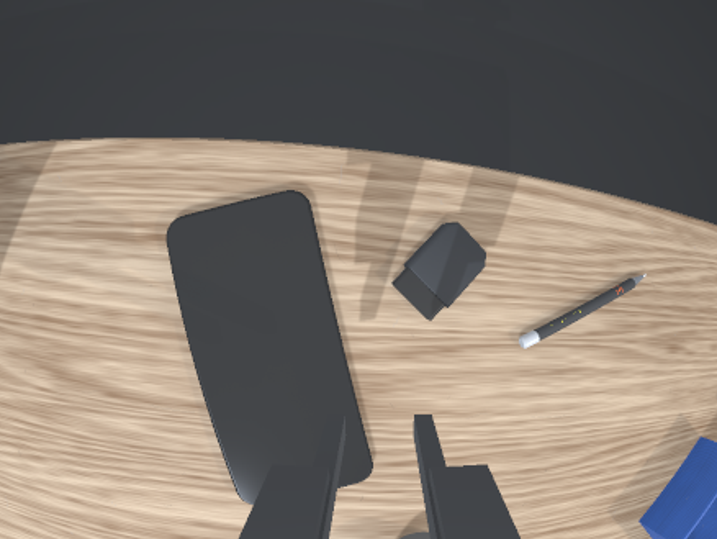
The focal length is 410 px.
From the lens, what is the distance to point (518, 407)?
0.225 m

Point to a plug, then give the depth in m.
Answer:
(441,269), 0.212 m

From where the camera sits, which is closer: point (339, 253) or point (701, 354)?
point (339, 253)

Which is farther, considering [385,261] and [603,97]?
[603,97]

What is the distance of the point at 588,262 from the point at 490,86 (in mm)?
973

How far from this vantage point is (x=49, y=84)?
876 mm

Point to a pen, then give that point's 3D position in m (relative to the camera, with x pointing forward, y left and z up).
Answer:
(578, 313), at (0.225, -0.133, -0.026)

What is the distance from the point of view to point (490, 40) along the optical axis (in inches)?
41.05

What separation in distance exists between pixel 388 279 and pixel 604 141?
1.210 m

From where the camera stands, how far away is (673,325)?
0.803ft

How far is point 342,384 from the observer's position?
204 millimetres

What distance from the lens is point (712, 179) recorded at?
3.800ft

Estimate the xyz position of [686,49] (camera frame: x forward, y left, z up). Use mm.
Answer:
(1179, -1363, 953)

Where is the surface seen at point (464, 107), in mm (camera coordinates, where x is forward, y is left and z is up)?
(1022, -277, 435)

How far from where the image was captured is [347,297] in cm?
21.5

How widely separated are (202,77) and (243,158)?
2.994 ft

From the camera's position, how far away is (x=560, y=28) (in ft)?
3.548

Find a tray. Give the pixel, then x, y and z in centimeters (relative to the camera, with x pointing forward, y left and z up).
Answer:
(694, 498), at (20.9, -26.0, -17.7)

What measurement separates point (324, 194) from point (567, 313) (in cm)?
15.8

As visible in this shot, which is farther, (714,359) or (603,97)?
(603,97)

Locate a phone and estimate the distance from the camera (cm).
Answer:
(264, 336), 20.0 cm
